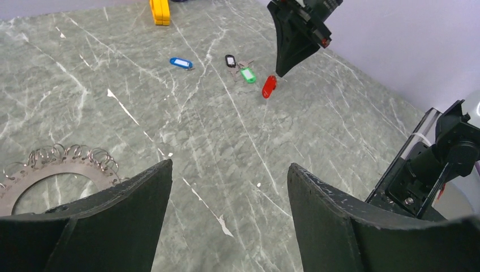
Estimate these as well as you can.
How far away is the red key from the hand's fingertips? (Unit: cm)
Answer: 34.2 cm
